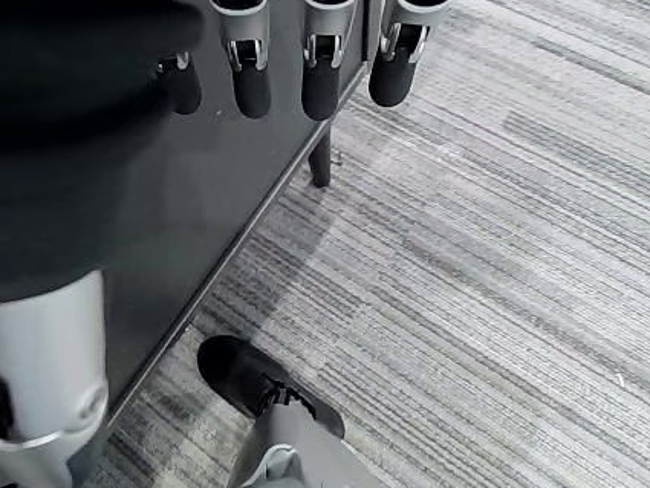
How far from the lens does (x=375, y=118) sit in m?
0.667

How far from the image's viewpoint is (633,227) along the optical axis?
60.1 centimetres

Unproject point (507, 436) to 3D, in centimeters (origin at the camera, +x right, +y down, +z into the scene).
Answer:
(19.6, 20.9, 54.6)

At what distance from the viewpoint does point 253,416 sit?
543 millimetres

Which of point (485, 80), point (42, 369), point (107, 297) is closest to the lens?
point (42, 369)

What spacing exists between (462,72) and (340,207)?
0.257 metres

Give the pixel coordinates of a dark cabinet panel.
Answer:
(196, 195)

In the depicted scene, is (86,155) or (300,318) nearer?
(86,155)

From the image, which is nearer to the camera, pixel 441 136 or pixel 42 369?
pixel 42 369

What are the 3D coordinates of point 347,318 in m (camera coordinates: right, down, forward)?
(0.027, 0.091, 0.592)

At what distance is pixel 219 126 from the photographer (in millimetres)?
262

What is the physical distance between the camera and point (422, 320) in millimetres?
585

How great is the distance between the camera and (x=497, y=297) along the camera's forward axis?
587mm

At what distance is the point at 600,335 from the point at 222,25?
573 mm

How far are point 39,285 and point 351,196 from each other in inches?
22.82

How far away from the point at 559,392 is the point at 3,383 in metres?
0.588

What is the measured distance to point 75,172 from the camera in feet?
0.197

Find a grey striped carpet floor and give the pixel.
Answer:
(611, 227)

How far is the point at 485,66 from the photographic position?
677mm
